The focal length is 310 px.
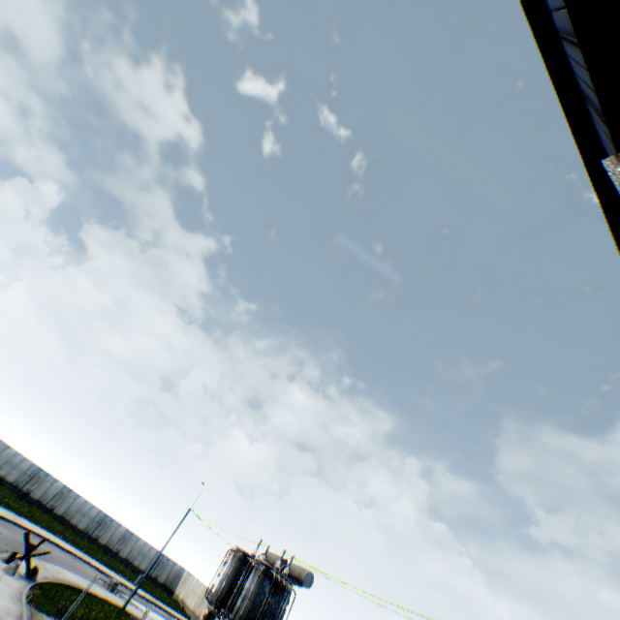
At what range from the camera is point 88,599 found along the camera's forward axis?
21.3 m

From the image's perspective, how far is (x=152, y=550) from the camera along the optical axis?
153 ft

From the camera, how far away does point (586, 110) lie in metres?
7.09

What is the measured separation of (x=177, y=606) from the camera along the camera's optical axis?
4031 centimetres

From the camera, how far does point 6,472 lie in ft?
128

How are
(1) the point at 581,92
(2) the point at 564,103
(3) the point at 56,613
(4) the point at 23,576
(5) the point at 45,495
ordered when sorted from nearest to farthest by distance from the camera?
(1) the point at 581,92 < (2) the point at 564,103 < (3) the point at 56,613 < (4) the point at 23,576 < (5) the point at 45,495

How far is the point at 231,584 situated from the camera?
17.4 meters

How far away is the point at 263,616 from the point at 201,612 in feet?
123

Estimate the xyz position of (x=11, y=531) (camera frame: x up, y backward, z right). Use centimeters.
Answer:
(-1773, -2483, -2394)

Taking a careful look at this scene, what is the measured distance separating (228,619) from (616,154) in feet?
74.3

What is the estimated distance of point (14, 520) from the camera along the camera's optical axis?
2738 cm

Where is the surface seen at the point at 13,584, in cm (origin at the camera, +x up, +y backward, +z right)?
(-1420, -1603, -1535)

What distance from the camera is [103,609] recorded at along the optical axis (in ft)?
66.4

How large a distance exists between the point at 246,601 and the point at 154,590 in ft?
119

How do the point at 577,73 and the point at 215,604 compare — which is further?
the point at 215,604

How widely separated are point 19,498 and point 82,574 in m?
18.5

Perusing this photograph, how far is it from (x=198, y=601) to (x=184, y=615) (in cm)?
355

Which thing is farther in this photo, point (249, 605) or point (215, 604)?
point (215, 604)

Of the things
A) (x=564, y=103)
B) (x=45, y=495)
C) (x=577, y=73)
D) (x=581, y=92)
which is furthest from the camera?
(x=45, y=495)

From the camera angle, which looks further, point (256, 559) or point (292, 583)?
point (256, 559)

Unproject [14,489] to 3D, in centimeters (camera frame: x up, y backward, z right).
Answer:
(-2263, -3903, -3726)

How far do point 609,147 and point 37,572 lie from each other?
3141 cm

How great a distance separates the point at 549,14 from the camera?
7016 mm
